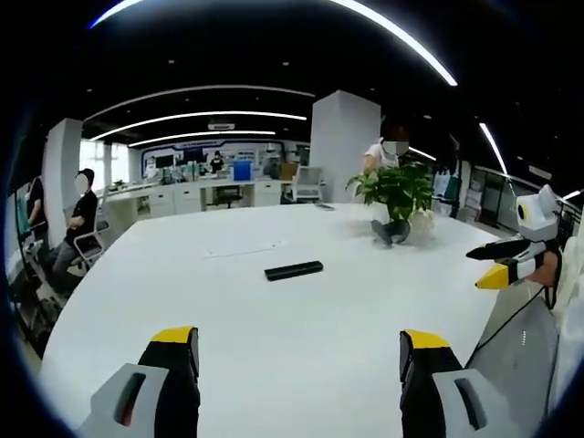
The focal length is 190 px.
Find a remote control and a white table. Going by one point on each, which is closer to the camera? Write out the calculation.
Remote control: at (294, 270), depth: about 47.1 cm
White table: at (274, 319), depth: about 32.3 cm
Depths: 32.3 < 47.1
Closer to the camera: white table
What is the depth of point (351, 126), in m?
2.62
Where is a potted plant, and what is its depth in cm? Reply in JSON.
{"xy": [399, 196], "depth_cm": 68.3}
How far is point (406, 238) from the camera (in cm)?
70.5
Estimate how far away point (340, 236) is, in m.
0.72
